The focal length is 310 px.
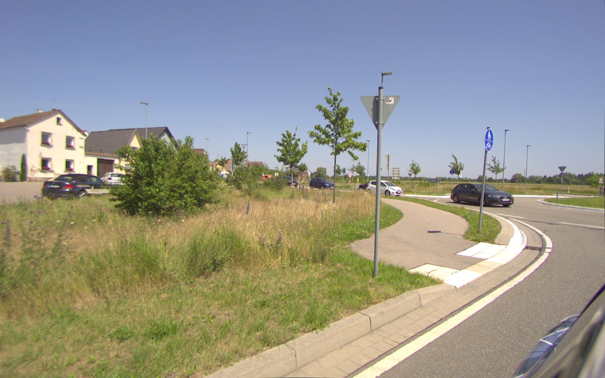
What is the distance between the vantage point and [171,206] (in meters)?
9.33

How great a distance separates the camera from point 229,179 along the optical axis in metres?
24.1

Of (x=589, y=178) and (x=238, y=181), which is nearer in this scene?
(x=238, y=181)

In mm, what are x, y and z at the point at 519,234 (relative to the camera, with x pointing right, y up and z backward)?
(5779, -1233, -8192)

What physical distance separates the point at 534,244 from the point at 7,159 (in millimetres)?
47292

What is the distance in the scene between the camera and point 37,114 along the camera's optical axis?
1506 inches

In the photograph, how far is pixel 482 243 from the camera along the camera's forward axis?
7635 mm

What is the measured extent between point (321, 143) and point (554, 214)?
1125cm

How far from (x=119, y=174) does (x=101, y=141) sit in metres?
49.7

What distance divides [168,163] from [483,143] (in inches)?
387

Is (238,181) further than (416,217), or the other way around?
(238,181)

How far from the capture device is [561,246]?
23.9 ft

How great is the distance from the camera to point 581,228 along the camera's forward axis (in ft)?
33.5

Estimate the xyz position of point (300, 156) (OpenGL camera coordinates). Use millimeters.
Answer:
(220, 2603, -29398)

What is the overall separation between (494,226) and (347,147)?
8299mm

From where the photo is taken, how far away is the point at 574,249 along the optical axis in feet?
23.3

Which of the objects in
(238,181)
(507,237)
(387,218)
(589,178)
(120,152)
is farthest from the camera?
(589,178)

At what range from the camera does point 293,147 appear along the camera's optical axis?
3073cm

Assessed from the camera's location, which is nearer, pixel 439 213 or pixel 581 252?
pixel 581 252

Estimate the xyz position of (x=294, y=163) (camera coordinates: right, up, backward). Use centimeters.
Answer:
(-36, 206, -3062)

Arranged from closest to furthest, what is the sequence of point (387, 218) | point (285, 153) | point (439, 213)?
point (387, 218) < point (439, 213) < point (285, 153)

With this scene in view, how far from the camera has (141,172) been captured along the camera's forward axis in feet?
28.5

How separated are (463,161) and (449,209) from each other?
57436 mm
